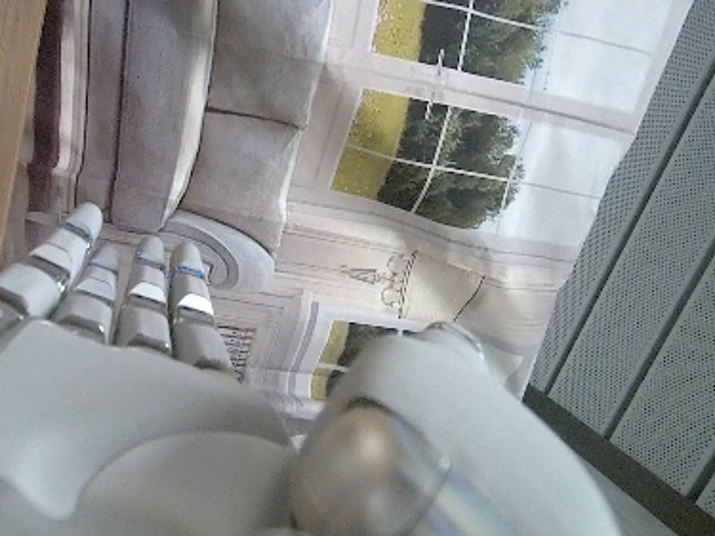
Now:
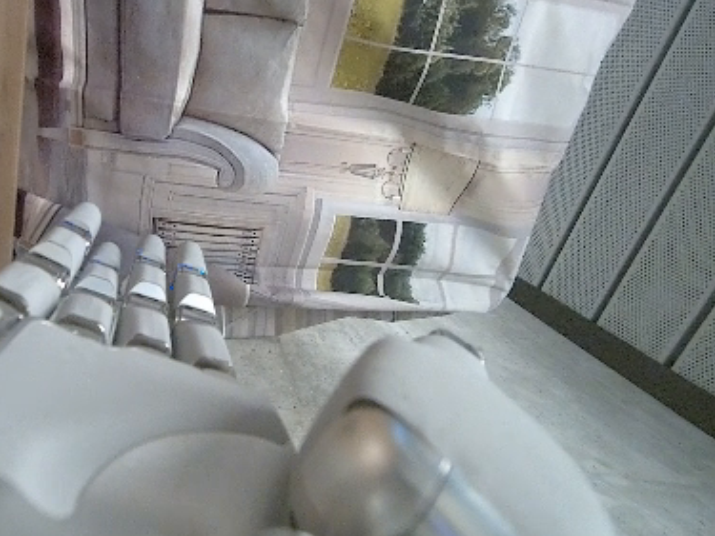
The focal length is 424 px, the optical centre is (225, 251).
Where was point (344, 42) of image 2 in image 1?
[345, 150]
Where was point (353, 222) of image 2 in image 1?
[351, 328]
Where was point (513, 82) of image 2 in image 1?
[518, 200]
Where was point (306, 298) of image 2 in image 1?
[297, 408]
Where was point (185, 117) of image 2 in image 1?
[180, 210]
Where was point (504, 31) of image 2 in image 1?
[508, 150]
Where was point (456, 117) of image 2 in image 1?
[460, 230]
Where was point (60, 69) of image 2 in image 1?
[55, 156]
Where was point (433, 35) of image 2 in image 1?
[436, 149]
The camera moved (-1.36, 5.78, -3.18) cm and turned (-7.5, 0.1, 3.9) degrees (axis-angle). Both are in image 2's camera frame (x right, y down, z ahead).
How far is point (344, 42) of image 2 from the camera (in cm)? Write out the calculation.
Match in image 1: (345, 150)
Lens distortion: small, but non-square pixels can throw off triangulation
Depth by eye ≈ 63.9 cm
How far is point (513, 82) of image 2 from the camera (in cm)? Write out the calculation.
Match in image 1: (518, 200)
Lens distortion: small, but non-square pixels can throw off triangulation
Depth by eye ≈ 66.3 cm
